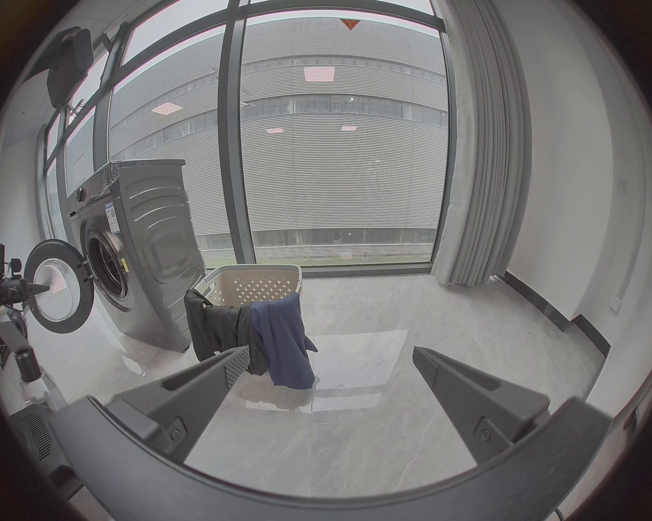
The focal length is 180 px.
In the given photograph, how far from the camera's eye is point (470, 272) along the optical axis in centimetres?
103.7

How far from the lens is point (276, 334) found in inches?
18.38

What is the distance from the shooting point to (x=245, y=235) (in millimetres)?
1122

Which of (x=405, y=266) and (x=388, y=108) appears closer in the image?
(x=388, y=108)

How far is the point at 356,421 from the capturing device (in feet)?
1.45

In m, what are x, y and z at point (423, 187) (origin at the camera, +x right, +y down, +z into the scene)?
(0.693, -0.521, 1.114)

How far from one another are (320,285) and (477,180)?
1.20 m

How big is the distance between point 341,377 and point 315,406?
0.15 m

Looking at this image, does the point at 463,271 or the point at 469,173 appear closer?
the point at 469,173

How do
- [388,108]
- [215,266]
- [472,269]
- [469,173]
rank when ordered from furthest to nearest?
1. [215,266]
2. [472,269]
3. [388,108]
4. [469,173]

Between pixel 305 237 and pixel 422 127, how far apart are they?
113.1 centimetres

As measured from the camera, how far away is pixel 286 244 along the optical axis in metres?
1.25

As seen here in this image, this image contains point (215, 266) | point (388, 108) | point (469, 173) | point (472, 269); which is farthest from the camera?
point (215, 266)

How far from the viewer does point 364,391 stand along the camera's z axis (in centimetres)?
53.9

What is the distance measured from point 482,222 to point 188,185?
200.4cm

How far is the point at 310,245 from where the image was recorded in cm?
126.3

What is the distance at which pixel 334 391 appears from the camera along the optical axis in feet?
1.78

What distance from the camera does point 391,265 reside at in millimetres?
1345

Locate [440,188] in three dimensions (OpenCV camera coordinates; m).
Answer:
(0.847, -0.535, 1.115)

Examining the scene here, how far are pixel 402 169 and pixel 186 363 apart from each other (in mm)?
1638

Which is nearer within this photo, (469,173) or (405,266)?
(469,173)

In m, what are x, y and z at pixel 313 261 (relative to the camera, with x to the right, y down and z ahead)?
(-0.101, 0.010, 1.317)

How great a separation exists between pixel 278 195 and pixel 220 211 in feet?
1.44
